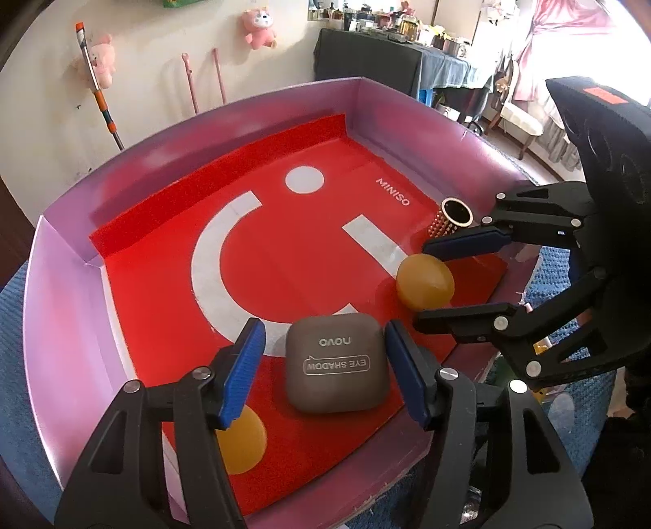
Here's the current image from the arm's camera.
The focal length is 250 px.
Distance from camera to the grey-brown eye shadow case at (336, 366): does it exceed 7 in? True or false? False
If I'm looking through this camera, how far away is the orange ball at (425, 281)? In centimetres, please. Around 13.6 cm
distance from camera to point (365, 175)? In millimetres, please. Around 210 mm
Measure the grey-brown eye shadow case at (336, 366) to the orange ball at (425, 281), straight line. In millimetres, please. Around 71 mm
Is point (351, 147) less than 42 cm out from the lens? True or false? True
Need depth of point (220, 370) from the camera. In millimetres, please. Around 77 mm
